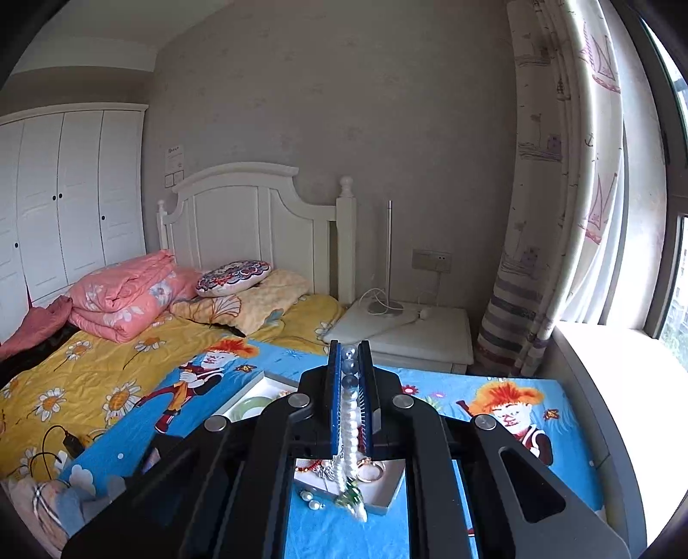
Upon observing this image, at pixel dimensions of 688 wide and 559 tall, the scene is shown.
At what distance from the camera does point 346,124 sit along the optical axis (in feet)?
3.43

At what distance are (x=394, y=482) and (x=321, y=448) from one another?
0.30 metres

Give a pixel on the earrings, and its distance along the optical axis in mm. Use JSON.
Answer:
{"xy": [312, 501], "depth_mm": 241}

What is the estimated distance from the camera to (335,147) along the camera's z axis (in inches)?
43.22

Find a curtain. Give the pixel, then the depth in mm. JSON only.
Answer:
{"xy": [559, 194], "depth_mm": 552}

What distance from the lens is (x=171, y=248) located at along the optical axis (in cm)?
166.0

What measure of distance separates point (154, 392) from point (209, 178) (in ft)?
4.39

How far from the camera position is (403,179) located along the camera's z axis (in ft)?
3.44

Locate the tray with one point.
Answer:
[387,495]

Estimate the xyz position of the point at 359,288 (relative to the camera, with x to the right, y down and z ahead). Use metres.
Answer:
(0.062, 0.020, 1.262)

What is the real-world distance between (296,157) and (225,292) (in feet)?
2.35

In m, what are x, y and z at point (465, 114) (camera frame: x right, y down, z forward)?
(0.500, -0.715, 0.866)

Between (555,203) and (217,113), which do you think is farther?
(217,113)

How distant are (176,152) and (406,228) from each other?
1.67 meters

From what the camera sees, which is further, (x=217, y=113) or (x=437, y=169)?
(x=217, y=113)

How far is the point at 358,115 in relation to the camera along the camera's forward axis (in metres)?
1.01

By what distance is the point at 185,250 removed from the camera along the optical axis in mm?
1598

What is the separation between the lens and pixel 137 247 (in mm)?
1798

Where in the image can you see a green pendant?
(351, 499)

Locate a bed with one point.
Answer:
[86, 366]

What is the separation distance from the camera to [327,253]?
123.9 centimetres
